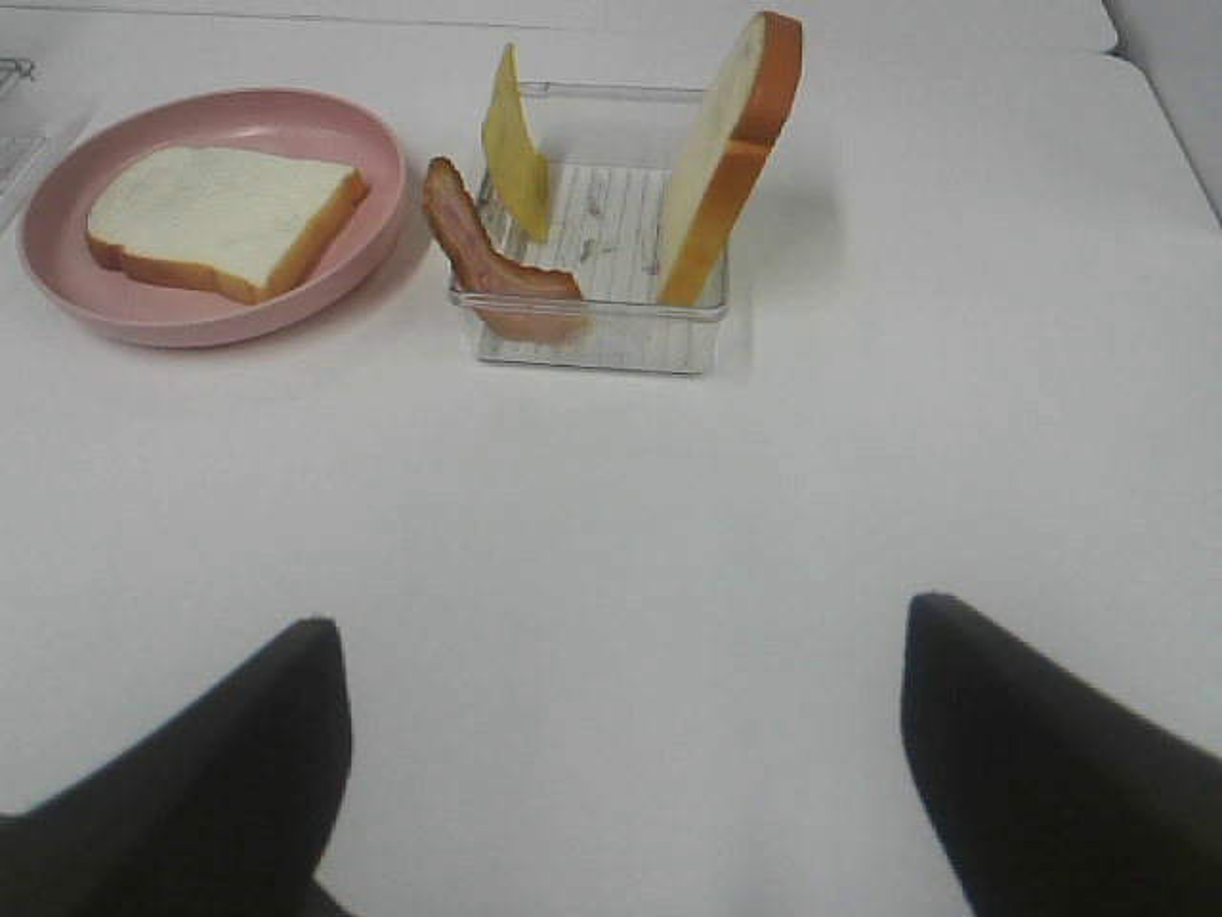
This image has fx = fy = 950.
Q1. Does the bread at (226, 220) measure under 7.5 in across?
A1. Yes

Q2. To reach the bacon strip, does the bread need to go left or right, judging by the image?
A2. right

